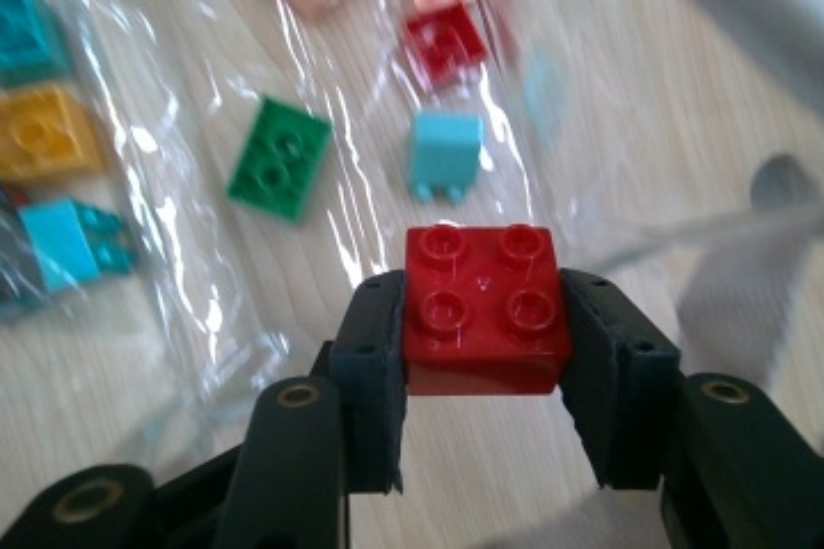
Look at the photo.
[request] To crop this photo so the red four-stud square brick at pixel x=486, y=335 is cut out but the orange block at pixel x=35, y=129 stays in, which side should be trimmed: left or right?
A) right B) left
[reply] A
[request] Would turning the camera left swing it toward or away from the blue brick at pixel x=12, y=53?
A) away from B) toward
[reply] B
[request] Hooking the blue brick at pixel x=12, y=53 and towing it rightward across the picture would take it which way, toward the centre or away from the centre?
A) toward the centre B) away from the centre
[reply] A
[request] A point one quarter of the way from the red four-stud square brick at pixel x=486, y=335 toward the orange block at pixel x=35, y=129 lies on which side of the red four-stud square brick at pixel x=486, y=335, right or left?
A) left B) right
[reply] A
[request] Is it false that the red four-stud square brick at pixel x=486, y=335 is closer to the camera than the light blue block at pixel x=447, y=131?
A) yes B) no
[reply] B
